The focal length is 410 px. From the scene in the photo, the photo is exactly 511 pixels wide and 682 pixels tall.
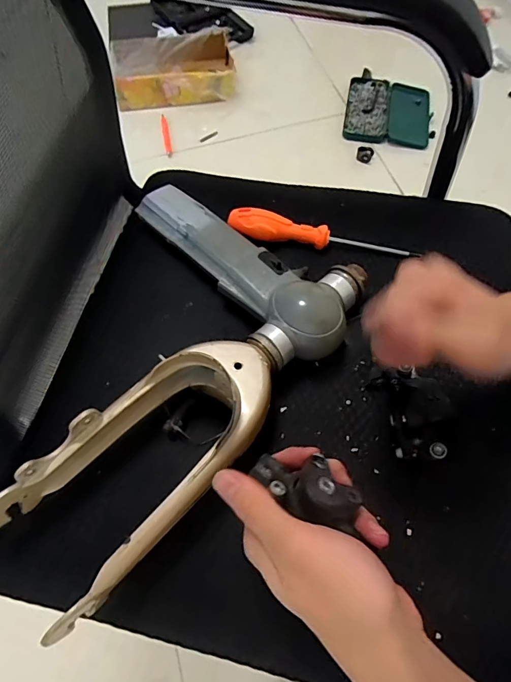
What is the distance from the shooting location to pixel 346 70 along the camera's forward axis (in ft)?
4.104

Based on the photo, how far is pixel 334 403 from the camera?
14.59 inches

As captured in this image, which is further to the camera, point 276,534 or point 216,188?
point 216,188

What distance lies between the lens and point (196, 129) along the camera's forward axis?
4.116 ft

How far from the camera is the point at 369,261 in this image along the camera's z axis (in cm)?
43.0

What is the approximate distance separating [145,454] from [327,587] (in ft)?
0.718

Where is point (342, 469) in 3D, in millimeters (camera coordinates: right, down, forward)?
(54, 80, 255)

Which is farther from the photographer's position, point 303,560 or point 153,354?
point 153,354

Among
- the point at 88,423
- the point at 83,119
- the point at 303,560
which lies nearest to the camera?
the point at 303,560

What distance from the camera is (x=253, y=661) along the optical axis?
30.1 centimetres

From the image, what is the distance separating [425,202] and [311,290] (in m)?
0.209

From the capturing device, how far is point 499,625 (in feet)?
0.980

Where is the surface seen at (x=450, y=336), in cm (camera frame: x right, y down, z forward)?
(10.5, -0.3, 22.0)

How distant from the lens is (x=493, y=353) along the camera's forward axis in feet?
0.739

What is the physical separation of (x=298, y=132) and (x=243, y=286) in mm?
928

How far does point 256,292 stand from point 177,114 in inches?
42.64

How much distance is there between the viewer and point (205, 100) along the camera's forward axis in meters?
1.203

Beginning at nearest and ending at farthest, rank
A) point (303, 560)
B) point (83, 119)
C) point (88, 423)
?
point (303, 560)
point (88, 423)
point (83, 119)

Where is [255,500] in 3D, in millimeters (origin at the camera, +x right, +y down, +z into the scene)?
(0, 86, 219)

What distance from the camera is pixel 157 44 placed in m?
1.199

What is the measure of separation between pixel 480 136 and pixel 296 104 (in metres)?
0.556

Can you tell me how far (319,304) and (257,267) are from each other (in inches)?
2.86

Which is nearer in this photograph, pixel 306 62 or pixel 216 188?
pixel 216 188
